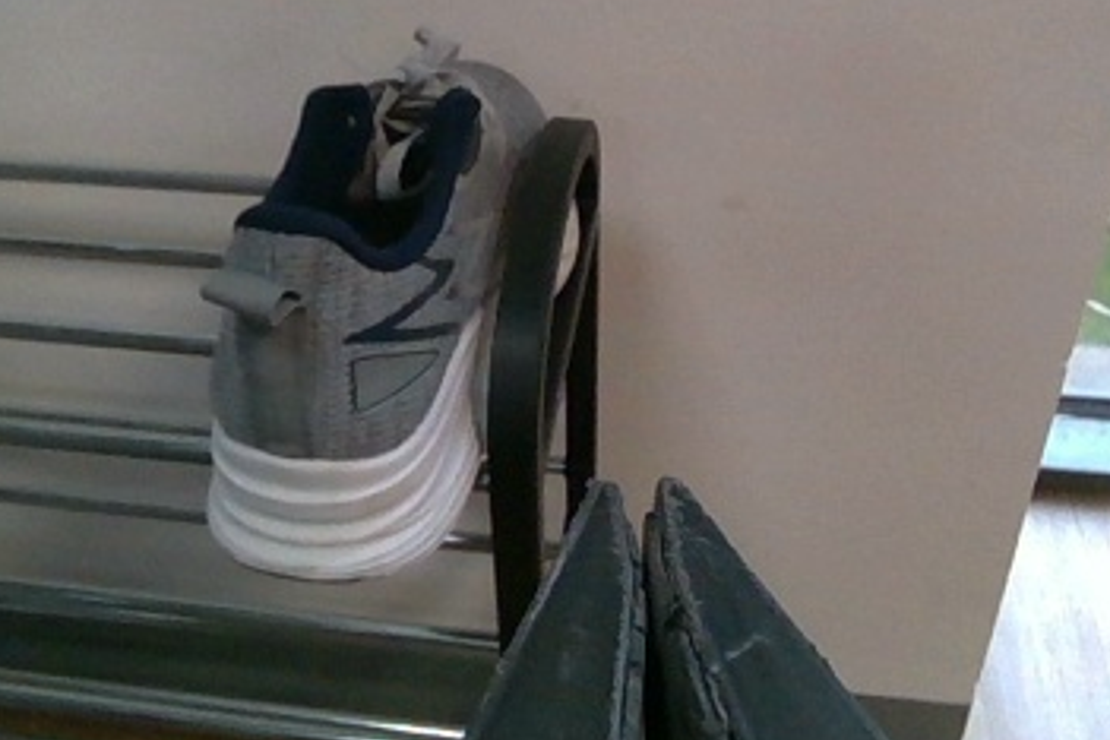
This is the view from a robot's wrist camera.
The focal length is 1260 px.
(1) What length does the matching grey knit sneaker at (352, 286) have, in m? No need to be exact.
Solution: 0.18 metres or so.
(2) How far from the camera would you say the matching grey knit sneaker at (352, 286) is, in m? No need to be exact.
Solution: 0.35 metres.
